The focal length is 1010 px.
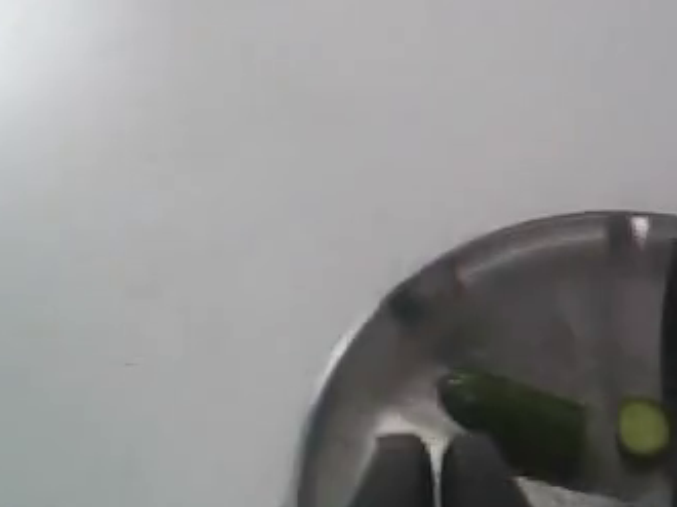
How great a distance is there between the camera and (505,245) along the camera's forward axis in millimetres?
434

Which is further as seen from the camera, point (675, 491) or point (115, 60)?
point (115, 60)

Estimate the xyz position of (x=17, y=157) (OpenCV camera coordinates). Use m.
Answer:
(-0.165, -0.050, 0.541)

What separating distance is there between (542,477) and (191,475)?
143 mm

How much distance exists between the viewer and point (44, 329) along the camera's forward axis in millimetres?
475

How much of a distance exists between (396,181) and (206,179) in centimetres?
9.8

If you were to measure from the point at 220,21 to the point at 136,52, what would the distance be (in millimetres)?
51

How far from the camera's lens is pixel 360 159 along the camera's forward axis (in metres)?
0.517

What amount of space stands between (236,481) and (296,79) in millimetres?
236

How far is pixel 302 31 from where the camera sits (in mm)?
582

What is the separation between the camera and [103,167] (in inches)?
21.01

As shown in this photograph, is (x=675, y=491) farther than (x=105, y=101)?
No

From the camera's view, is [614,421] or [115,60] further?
[115,60]

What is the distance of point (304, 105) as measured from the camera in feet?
1.790

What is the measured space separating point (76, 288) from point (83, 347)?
0.114 feet

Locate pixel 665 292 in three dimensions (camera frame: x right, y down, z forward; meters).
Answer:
(0.137, 0.016, 0.416)

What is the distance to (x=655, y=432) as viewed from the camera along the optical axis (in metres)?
0.383

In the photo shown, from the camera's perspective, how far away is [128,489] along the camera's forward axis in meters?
0.424

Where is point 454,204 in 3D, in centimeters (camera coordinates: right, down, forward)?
(5.7, -2.4, 49.2)

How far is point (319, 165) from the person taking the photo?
51.9cm

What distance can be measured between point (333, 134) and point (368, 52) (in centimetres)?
6.3
